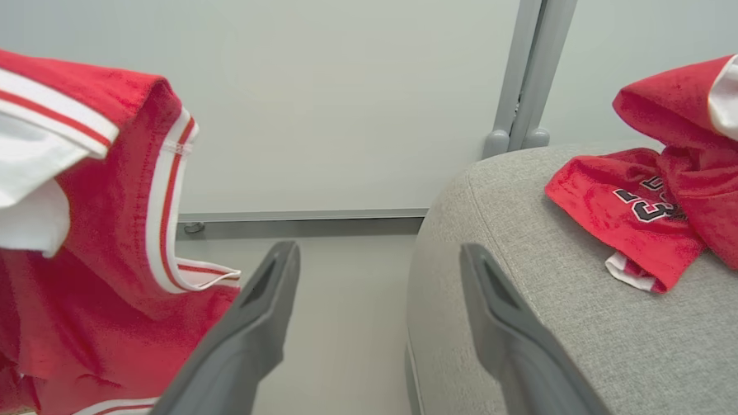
### Need to know the nearer one: the seat near [662, 387] or the point at [518, 202]. Return JSON.
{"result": "seat near [662, 387]"}

### Need to know the nearer one: the point at [634, 191] or the point at [283, 402]. Return JSON.
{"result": "point at [634, 191]"}

### Need to know the nearer one: the point at [477, 383] or the point at [272, 180]. Return JSON.
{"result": "point at [477, 383]"}

### Please tell me the depth of the point at [9, 395] as seen from the camera. [mm] Return JSON.
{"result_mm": 246}

